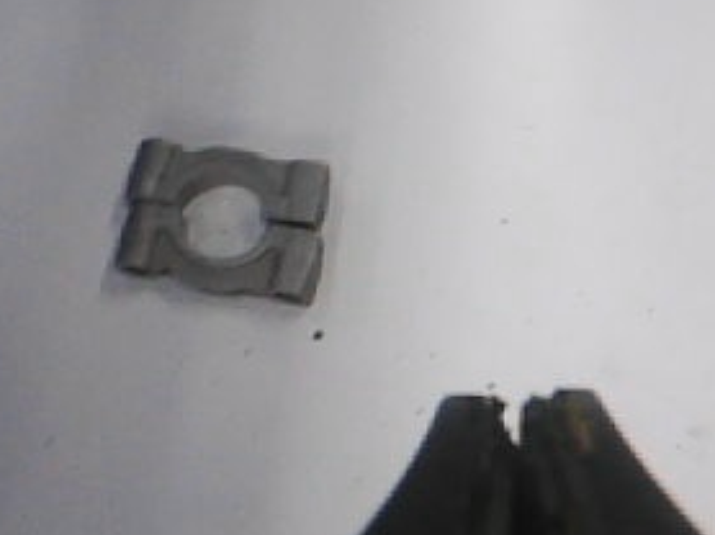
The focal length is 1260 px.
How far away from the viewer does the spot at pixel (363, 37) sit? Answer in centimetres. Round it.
38 cm
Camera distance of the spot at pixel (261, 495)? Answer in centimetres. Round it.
33 cm
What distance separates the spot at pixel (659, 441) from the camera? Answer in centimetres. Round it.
33 cm
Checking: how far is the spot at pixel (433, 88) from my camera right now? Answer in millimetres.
368 mm
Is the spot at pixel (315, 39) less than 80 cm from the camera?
Yes
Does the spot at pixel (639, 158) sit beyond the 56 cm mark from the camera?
No
